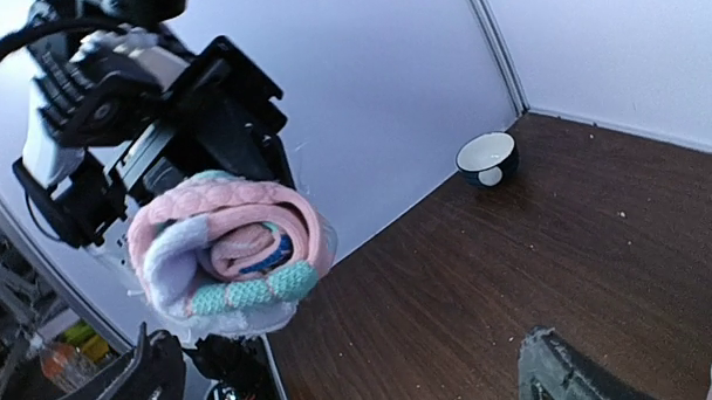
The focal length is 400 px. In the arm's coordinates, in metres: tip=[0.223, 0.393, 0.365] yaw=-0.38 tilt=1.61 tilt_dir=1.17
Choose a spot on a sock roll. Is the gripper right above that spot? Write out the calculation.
Sock roll: at (226, 254)
Spot straight below the gripper: below the picture
Gap right in the picture ~ -0.031 m
Gap up in the picture ~ 0.035 m
Picture right, in the arm's axes = (cos(yaw), sin(yaw)) = (cos(-0.38), sin(-0.38)) = (0.929, -0.371)
Picture up, in the arm's axes = (-sin(yaw), cos(yaw)) = (0.371, 0.929)
Move = gap right * picture right + gap up * picture up = -0.031 * (0.929, -0.371) + 0.035 * (0.371, 0.929) = (-0.016, 0.044) m
New position = tip + move = (0.223, 0.393) + (-0.016, 0.044) = (0.207, 0.437) m
Distance to move = sqrt((-0.016)**2 + 0.044**2) = 0.047 m
Lined up (within 0.02 m)? 0.047 >= 0.02, so no
